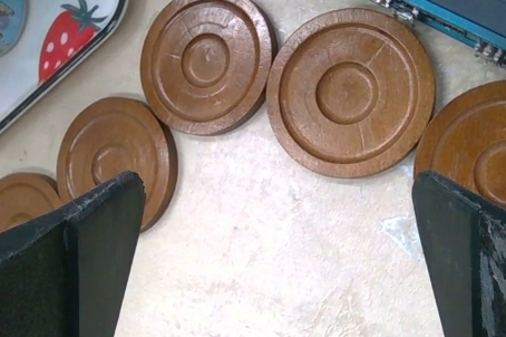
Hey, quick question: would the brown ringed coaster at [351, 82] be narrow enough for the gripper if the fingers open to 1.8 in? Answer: Nope
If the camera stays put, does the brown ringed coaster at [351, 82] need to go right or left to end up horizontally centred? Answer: left
